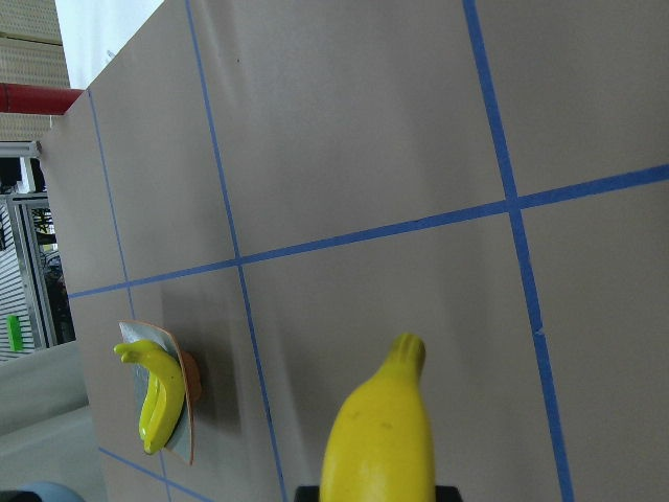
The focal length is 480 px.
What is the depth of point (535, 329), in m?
0.388
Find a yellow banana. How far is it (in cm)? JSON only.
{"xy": [379, 454], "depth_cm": 14.2}
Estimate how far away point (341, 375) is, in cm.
55.6
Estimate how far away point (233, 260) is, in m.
0.680
